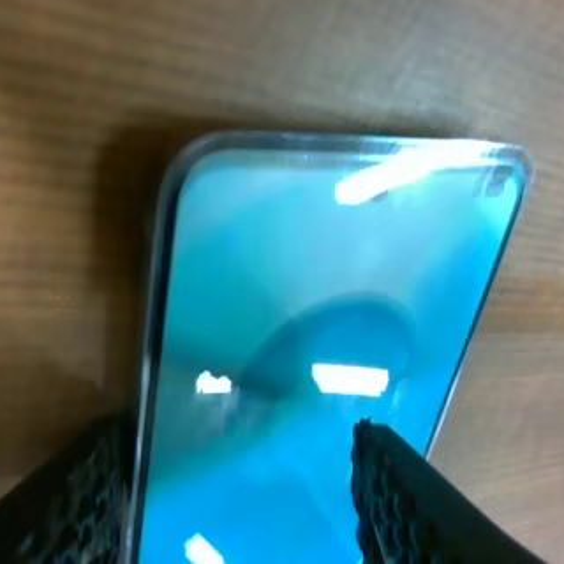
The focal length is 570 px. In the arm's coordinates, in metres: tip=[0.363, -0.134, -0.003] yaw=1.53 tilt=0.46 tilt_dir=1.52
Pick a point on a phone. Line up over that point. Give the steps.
Phone: pixel (330, 238)
Going straight down, the gripper lands at: (234, 438)
Offset right in the image ≈ 0.017 m
Offset up in the image ≈ 0.035 m
Image right, in the arm's axes = (cos(yaw), sin(yaw)) = (cos(1.53), sin(1.53)) = (0.041, 0.999)
Image up, in the arm's axes = (-sin(yaw), cos(yaw)) = (-0.999, 0.041)
Move = offset right × image right + offset up × image up = 0.017 × (0.041, 0.999) + 0.035 × (-0.999, 0.041) = (-0.034, 0.018) m
New position = tip + move = (0.363, -0.134) + (-0.034, 0.018) = (0.329, -0.116) m
Distance to move = √((-0.034)² + 0.018²) = 0.038 m
Lined up before the move (within 0.02 m)? 0.038 ≥ 0.02, so no
